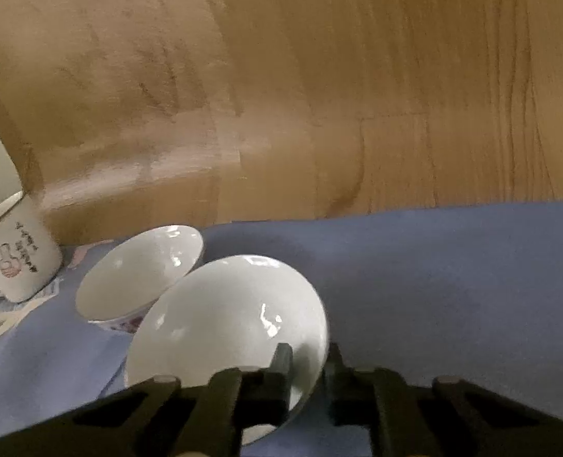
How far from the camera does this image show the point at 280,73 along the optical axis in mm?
287

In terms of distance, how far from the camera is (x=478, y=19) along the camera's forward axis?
0.712ft

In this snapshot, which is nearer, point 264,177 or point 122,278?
point 122,278

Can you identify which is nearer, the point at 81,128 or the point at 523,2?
the point at 523,2

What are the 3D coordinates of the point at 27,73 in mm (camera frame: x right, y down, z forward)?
(-287, -180, 339)

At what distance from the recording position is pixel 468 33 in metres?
0.23

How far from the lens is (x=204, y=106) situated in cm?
32.1

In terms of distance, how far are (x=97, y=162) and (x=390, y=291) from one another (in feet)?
1.12

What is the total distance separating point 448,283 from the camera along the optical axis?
18.8cm

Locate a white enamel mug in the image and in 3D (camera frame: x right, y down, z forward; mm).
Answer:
(14, 255), at (-263, 19, 311)

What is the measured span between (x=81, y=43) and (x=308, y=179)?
0.851 ft

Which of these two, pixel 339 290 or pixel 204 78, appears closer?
pixel 339 290

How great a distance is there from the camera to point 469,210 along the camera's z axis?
0.23 m

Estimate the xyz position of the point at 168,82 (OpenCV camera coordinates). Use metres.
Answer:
(-0.101, -0.131, 0.317)

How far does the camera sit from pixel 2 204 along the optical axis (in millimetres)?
375

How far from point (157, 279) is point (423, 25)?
0.848 feet

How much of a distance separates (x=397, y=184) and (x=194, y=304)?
18.6 cm

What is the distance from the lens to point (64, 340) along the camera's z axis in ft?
0.80
